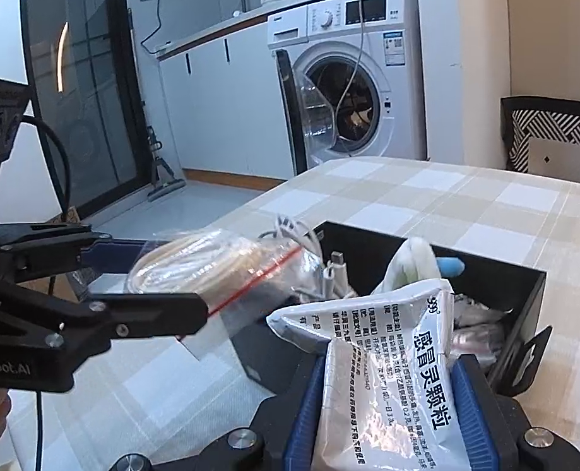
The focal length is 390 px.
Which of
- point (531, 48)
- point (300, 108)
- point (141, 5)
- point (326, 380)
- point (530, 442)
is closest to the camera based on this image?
point (530, 442)

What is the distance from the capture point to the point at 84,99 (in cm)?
203.6

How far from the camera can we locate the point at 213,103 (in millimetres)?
1977

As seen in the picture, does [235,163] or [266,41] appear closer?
[266,41]

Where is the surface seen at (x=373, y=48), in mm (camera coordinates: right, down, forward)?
(229, -586, 1089)

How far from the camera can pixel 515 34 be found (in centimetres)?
120.3

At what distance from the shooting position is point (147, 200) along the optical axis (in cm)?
237.2

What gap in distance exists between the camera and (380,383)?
111mm

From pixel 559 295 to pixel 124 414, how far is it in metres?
0.379

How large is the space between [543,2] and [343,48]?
81.9 cm

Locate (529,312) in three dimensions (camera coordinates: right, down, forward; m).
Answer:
(0.127, 0.040, 0.175)

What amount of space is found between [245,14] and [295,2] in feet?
1.084

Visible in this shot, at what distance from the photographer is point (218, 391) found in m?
0.273

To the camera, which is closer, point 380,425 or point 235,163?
point 380,425

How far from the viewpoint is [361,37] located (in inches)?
43.24

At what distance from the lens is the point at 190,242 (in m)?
0.196

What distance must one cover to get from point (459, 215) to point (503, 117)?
3.833 ft
